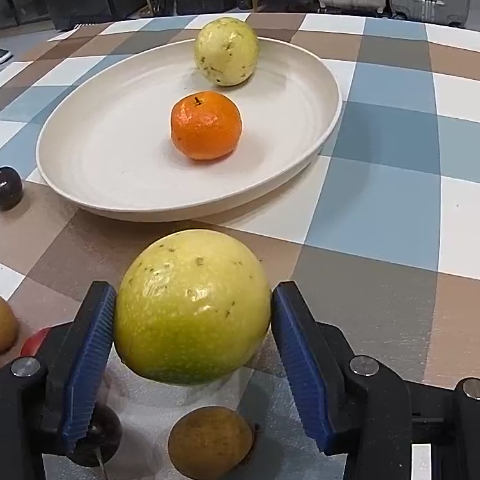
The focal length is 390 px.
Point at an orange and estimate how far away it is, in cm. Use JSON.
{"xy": [206, 127], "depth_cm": 23.4}
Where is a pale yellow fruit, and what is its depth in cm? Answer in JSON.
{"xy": [228, 52], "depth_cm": 28.4}
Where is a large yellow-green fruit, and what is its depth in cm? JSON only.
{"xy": [193, 307], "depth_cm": 10.8}
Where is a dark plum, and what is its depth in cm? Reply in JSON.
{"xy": [5, 190], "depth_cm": 26.0}
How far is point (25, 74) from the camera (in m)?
0.478
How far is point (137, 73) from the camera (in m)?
0.340
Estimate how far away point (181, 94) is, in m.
0.325
